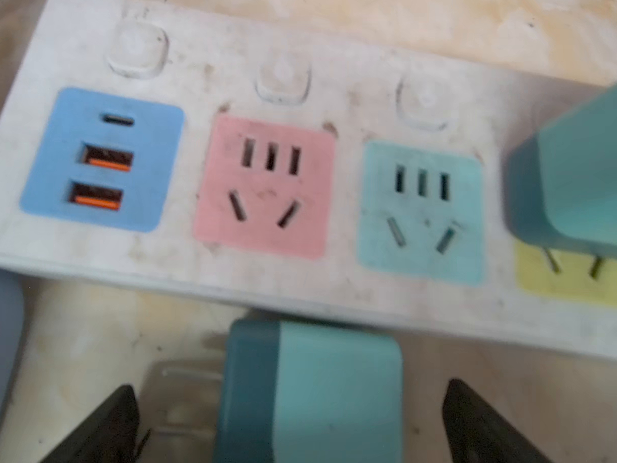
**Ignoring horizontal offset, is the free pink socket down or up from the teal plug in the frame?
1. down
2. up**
2. up

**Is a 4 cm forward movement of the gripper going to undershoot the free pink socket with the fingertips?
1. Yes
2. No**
2. No

